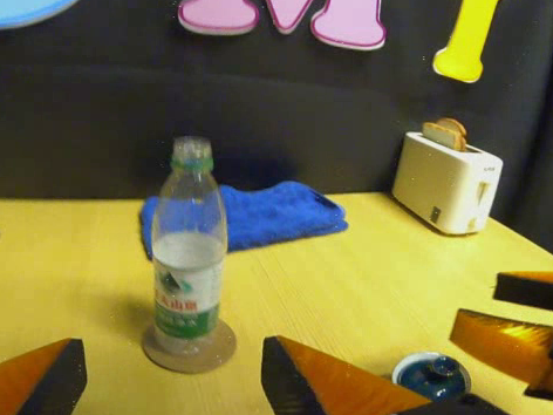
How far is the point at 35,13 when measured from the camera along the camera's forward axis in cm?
36.0

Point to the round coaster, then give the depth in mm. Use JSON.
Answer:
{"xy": [189, 351], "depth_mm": 355}

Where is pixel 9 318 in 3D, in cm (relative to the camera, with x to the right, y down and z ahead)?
(-29.6, 16.0, 33.9)

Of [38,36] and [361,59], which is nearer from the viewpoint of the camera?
[38,36]

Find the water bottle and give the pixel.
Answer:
[189, 250]

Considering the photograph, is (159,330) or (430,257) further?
(430,257)

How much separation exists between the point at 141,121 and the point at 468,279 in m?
0.62

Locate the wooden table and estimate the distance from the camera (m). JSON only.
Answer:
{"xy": [25, 297], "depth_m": 0.377}

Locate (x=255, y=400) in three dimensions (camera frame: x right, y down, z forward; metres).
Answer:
(-0.006, 0.217, 0.329)

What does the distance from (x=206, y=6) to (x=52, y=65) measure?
0.809 feet

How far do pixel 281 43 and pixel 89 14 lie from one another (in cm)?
29.9

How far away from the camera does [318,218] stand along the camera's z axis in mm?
657

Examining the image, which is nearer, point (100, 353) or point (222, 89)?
point (100, 353)

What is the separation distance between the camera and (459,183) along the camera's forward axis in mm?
655

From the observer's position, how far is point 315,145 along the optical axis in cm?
68.5

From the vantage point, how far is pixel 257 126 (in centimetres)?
61.3

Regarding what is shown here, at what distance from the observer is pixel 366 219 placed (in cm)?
75.2

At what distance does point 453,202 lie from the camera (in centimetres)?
67.5

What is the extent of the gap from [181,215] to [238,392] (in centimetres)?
21.8

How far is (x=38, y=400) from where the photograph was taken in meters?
0.09
